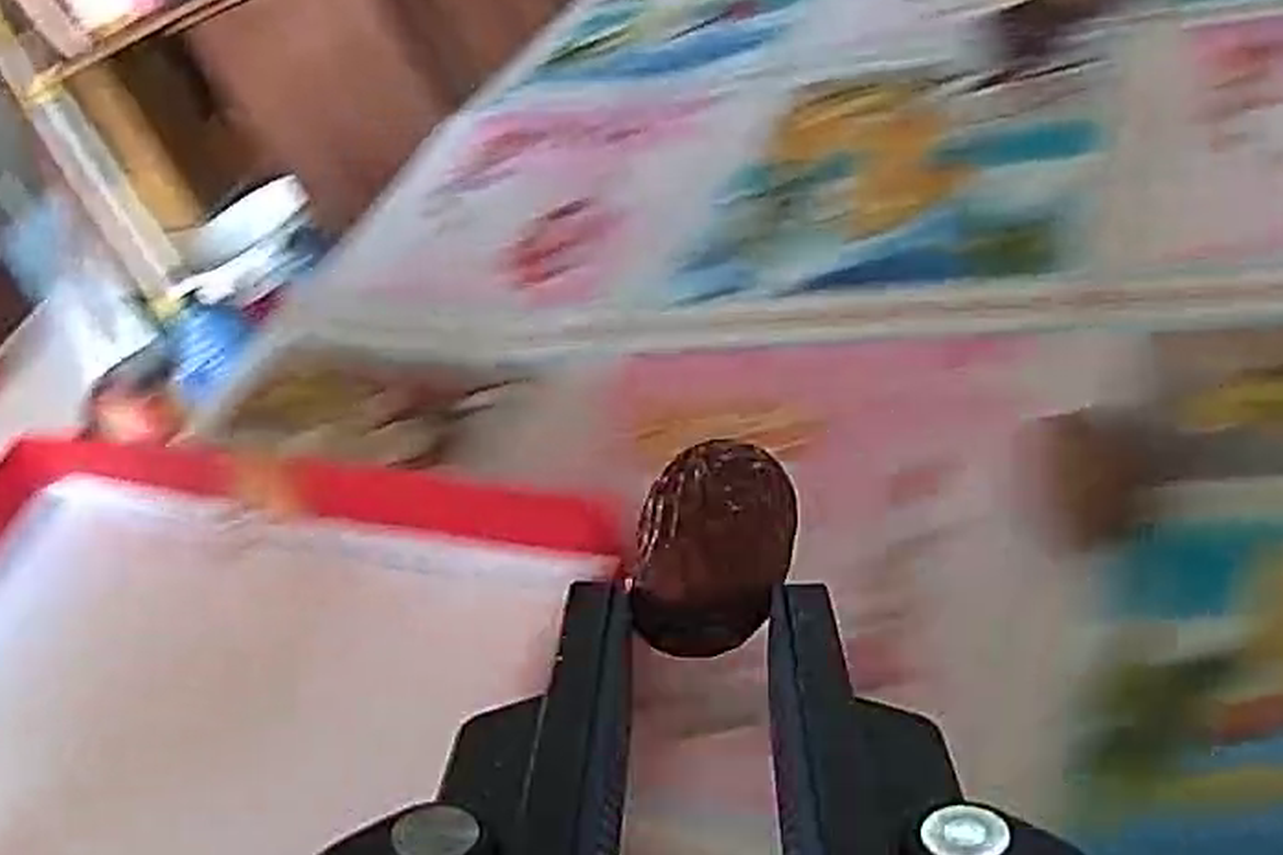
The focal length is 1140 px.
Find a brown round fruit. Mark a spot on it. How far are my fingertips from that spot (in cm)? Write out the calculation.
Where the fingertips would meet: pixel (706, 634), depth: about 12.9 cm
Brown round fruit: pixel (714, 526), depth: about 12.2 cm
Ahead = object depth - fingertip depth = 12.2 - 12.9 = -0.7 cm
Right of the fingertips: about 0.1 cm
Down from the fingertips: about -1.4 cm
Total distance = sqrt(ahead^2 + right^2 + down^2) = sqrt((-0.7)^2 + 0.1^2 + (-1.4)^2) = 1.6 cm
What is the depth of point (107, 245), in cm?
206.1
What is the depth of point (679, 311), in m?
0.316
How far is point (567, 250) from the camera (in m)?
0.370
